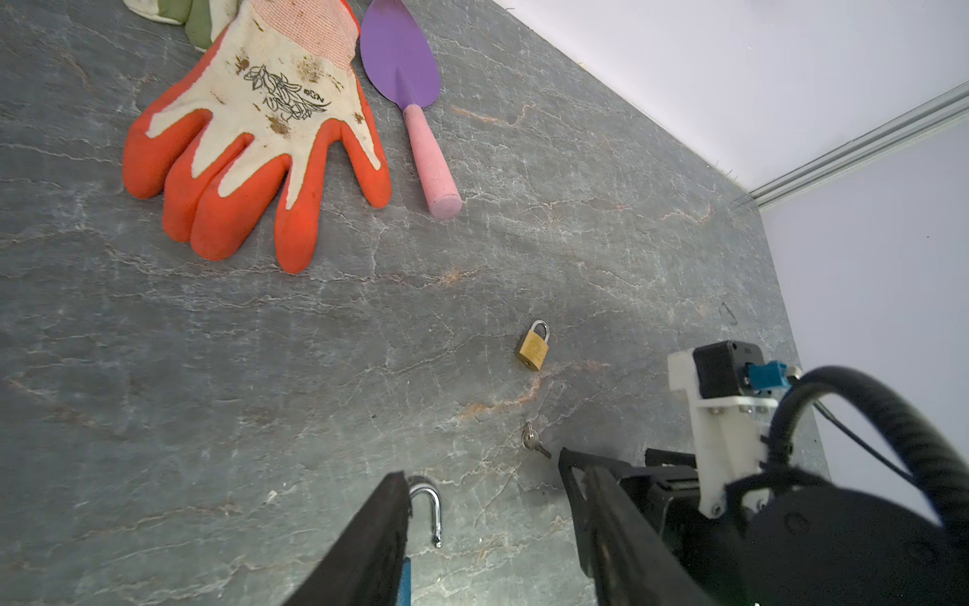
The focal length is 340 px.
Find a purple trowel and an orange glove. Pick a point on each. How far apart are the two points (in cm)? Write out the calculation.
Purple trowel: at (395, 51), depth ~ 30.5 cm
Orange glove: at (250, 120), depth ~ 21.2 cm
Offset in the image plane ~ 12.2 cm
Depth offset = 30.5 - 21.2 = 9.3 cm
Total distance = sqrt(offset in the image plane**2 + depth offset**2) = sqrt(12.2**2 + 9.3**2) = 15.3 cm
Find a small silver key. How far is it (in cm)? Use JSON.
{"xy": [530, 436], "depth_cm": 27.8}
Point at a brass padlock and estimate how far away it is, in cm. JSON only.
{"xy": [533, 350], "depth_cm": 29.2}
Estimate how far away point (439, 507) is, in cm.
22.4
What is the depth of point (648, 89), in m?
0.557
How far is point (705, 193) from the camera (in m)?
0.597
